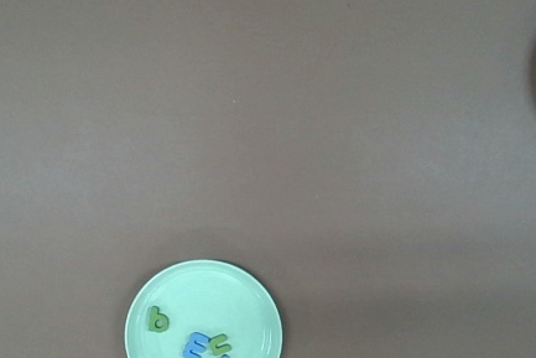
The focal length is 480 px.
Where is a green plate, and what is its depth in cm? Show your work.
Pixel: (209, 299)
Opposite edges: (125, 336), (281, 336)
Size in the image = 281 - 125 = 156 px
True size ~ 19.9 cm
Depth = focal length * true size / size in the image = 480 * 19.9 / 156 = 61.2 cm
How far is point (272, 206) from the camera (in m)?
0.623
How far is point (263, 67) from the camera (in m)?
0.611
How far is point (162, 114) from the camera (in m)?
0.614
